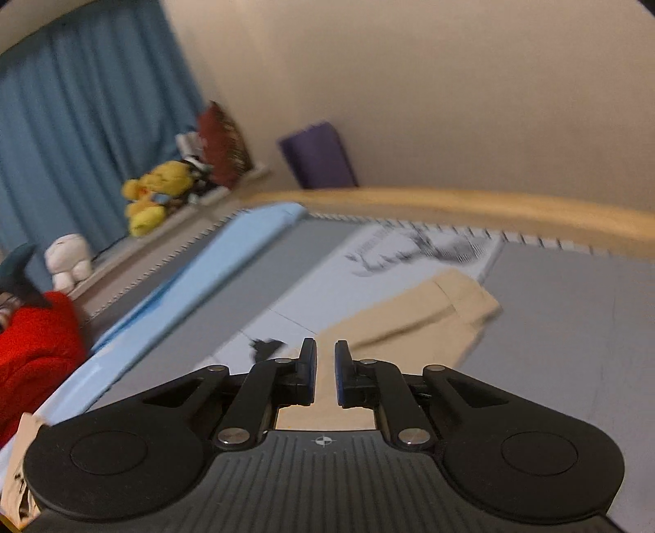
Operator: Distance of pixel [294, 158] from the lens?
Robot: 1112 mm.
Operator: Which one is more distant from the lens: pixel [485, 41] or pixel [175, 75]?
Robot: Pixel [175, 75].
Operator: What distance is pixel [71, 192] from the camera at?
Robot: 1282 mm.
